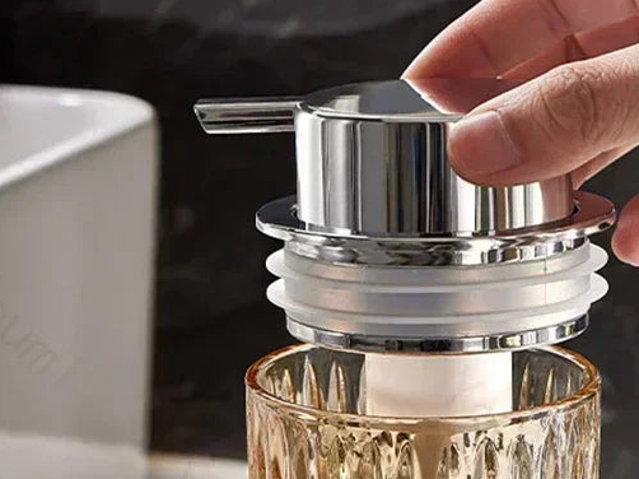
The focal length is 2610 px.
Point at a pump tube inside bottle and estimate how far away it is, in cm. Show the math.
Location: (438, 385)
Endpoints: (365, 386), (511, 384)
Span in the image = sqrt((511 - 365)^2 + (386 - 384)^2) = 146 px
True span ≈ 3.2 cm
Distance from the camera = focal length * true span / span in the image = 2610 * 3.2 / 146 = 57.2 cm
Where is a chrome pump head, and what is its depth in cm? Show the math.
Location: (418, 228)
Endpoints: (196, 114), (586, 308)
Span in the image = sqrt((586 - 196)^2 + (308 - 114)^2) = 436 px
True span ≈ 9.1 cm
Distance from the camera = focal length * true span / span in the image = 2610 * 9.1 / 436 = 54.5 cm
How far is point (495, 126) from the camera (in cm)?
52.6
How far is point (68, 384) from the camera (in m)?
0.80
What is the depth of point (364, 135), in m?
0.54
